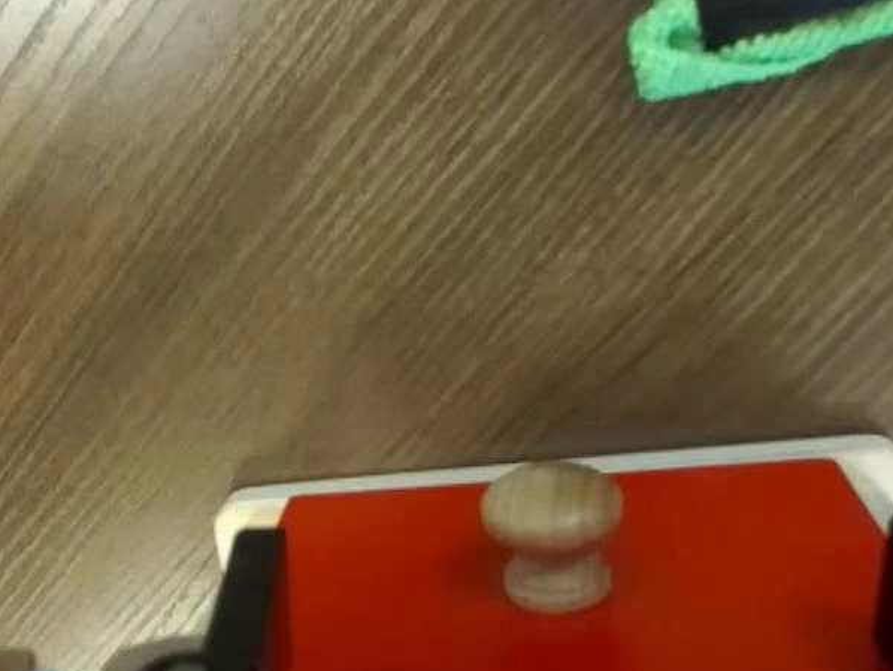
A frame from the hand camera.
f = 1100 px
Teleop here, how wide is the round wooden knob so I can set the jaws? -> 2 centimeters
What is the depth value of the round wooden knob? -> 19 centimeters
